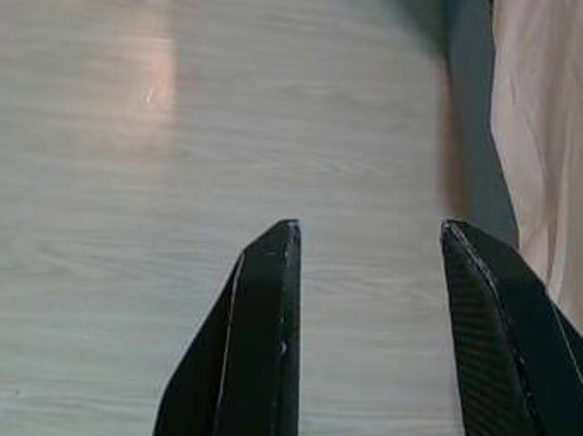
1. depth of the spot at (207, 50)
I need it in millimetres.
1050
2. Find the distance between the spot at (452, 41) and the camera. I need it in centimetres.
106.1
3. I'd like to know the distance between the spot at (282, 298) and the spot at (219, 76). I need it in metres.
0.972
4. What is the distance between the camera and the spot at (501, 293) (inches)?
3.4
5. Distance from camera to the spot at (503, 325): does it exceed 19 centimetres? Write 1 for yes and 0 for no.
0
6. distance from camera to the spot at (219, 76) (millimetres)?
1027
